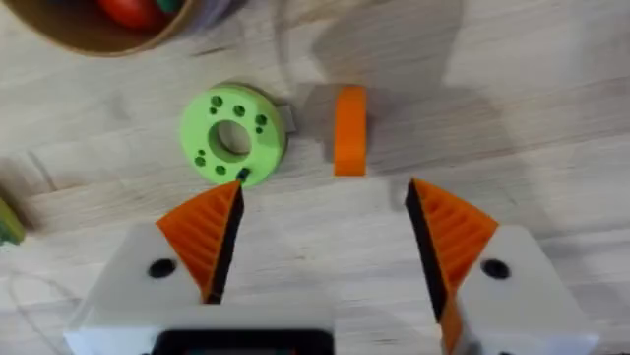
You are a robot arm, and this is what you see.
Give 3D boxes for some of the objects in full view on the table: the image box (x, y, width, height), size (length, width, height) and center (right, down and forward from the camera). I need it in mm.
orange block: [334, 86, 33, 91]; [41, 20, 87]; [26, -40, 258] mm
green plastic ring: [180, 85, 106, 101]; [87, 85, 24]; [-68, -37, 308] mm

